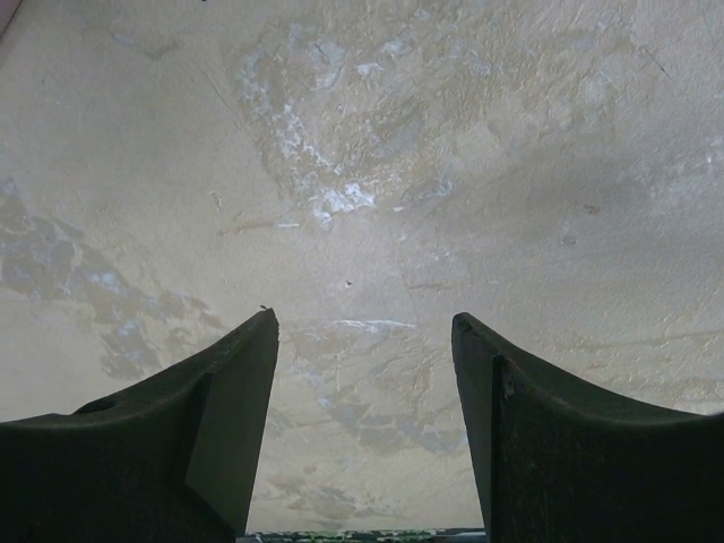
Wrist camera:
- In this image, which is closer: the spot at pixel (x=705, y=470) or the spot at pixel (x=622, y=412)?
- The spot at pixel (x=705, y=470) is in front.
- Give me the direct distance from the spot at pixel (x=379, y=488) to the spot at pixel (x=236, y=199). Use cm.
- I'd say 20.5 centimeters.
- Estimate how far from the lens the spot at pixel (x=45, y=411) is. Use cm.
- That's 36.9 centimeters.
